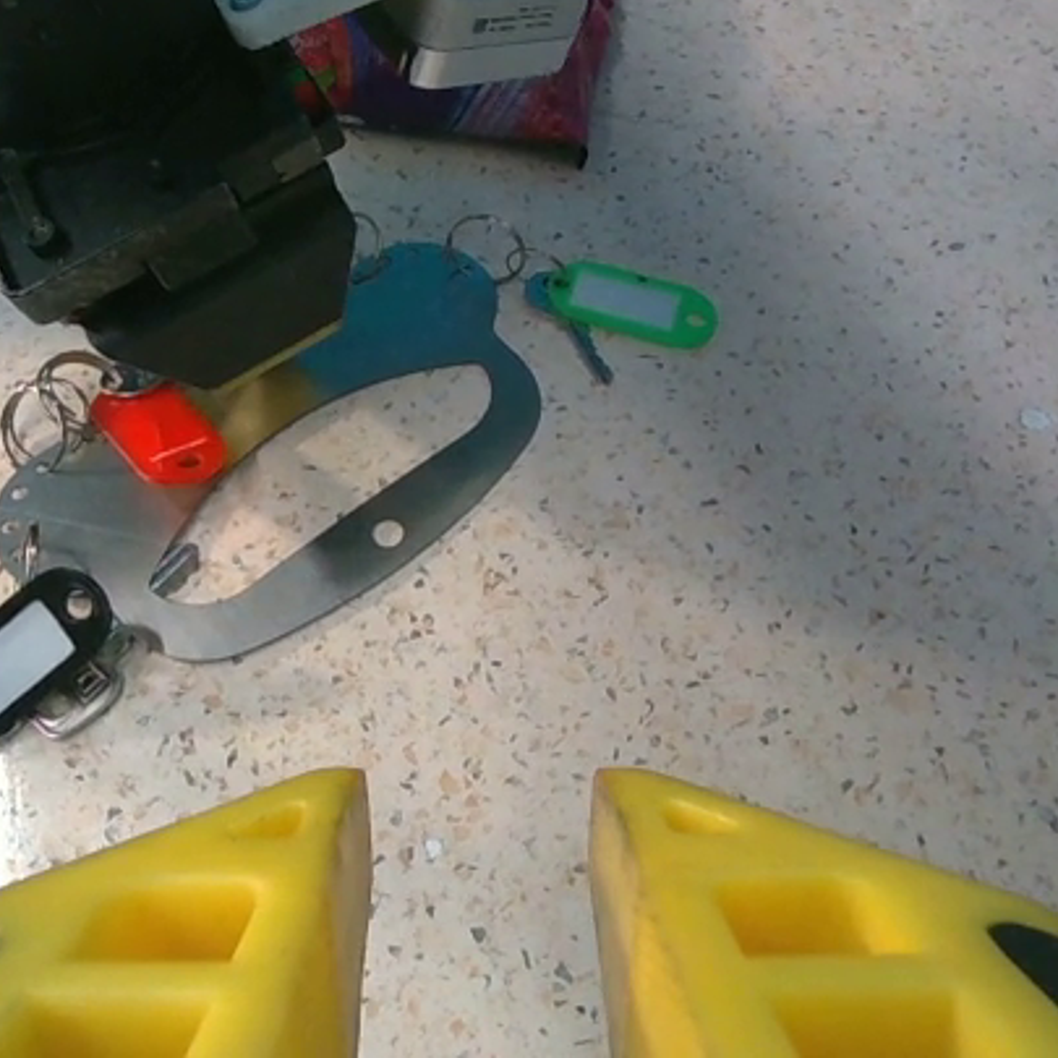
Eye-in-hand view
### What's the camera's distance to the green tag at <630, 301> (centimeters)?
About 29 centimetres

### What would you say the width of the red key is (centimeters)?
About 3 centimetres

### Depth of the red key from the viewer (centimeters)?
About 25 centimetres

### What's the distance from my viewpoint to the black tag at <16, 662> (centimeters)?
About 23 centimetres

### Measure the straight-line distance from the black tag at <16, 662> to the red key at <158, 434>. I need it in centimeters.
About 6 centimetres

